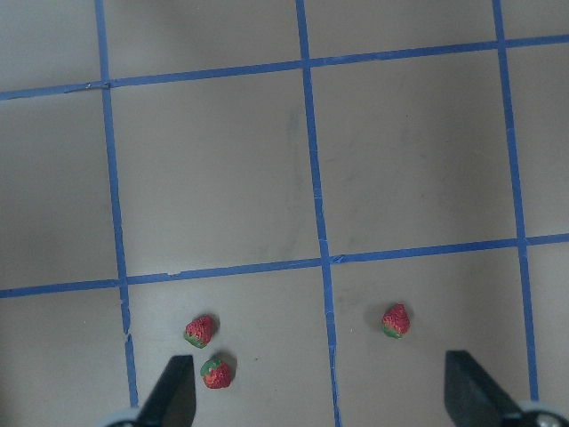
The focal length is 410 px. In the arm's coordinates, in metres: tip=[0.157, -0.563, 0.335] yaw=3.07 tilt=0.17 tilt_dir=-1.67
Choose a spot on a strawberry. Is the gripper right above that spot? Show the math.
Strawberry: at (396, 322)
Going straight down, the gripper lands at: (298, 280)
Gap right in the picture ≈ 0.108 m
Gap up in the picture ≈ -0.047 m
Picture right, in the arm's axes = (cos(yaw), sin(yaw)) = (cos(3.07), sin(3.07)) = (-0.997, 0.072)
Picture up, in the arm's axes = (-sin(yaw), cos(yaw)) = (-0.072, -0.997)
Move = gap right × picture right + gap up × picture up = 0.108 × (-0.997, 0.072) + (-0.047) × (-0.072, -0.997) = (-0.104, 0.055) m
New position = tip + move = (0.157, -0.563) + (-0.104, 0.055) = (0.053, -0.508) m
Length of the move = √((-0.104)² + 0.055²) = 0.118 m
Lined up (within 0.02 m)? 0.118 ≥ 0.02, so no
